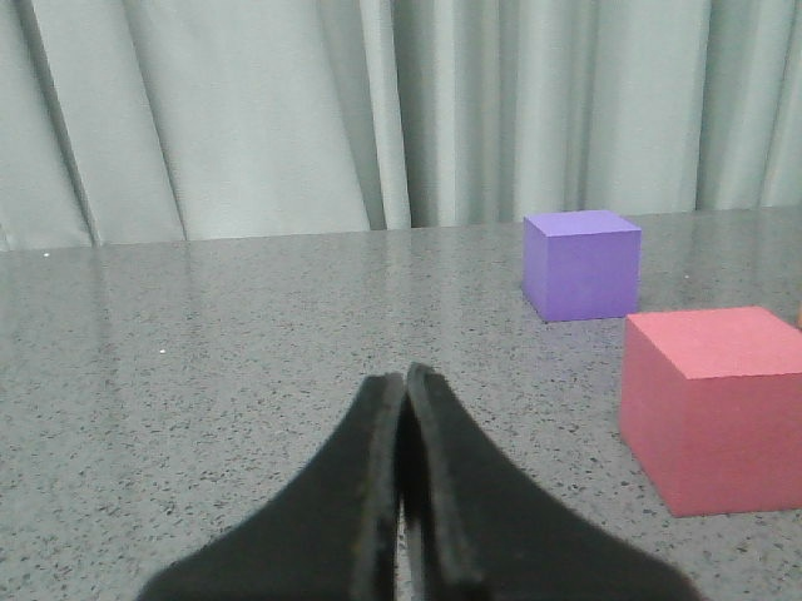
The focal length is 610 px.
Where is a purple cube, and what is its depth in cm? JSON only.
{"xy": [583, 263], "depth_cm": 39.5}
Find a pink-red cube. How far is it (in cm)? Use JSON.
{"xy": [721, 406], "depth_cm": 21.7}
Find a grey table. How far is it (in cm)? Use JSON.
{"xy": [189, 352], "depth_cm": 39.6}
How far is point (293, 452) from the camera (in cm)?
28.4
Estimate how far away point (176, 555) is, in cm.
22.8
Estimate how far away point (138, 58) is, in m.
0.60
